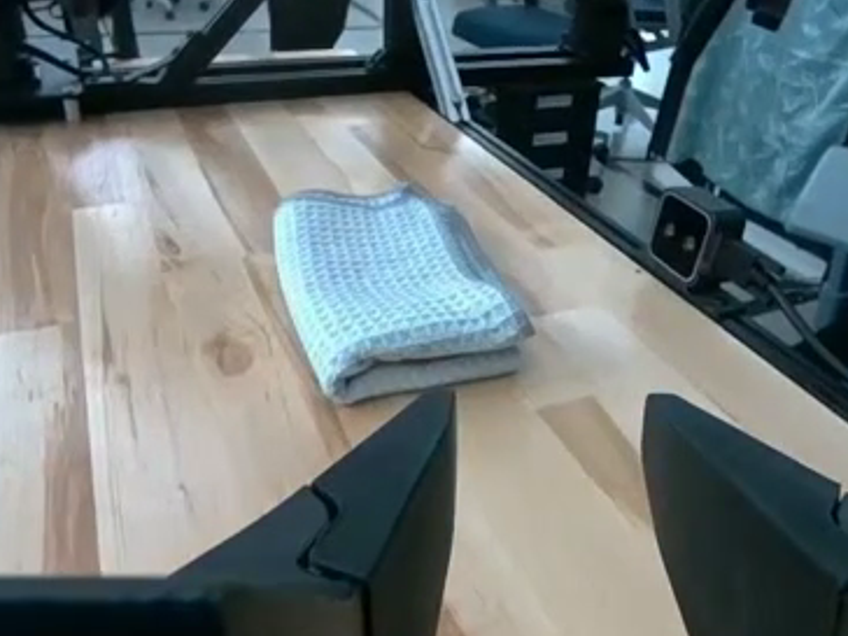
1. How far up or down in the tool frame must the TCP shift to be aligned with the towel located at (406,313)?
down: 2.8 inches
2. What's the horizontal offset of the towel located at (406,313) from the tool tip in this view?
left: 2.0 inches
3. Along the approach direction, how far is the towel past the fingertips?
9.7 inches
